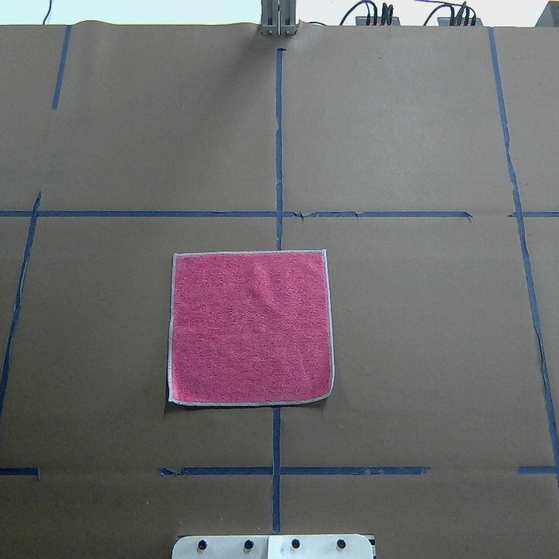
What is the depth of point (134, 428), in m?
0.77
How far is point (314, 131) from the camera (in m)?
0.96
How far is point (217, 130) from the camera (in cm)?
95.1
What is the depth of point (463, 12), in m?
1.12
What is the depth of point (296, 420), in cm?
78.4
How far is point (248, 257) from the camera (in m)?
0.86
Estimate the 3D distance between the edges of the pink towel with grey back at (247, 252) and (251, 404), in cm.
23.9
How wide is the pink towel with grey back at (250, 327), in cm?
24.7
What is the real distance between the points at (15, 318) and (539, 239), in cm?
83.8
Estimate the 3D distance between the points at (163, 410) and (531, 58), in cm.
90.6
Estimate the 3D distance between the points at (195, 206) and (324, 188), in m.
0.22
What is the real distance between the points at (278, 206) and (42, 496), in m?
0.55
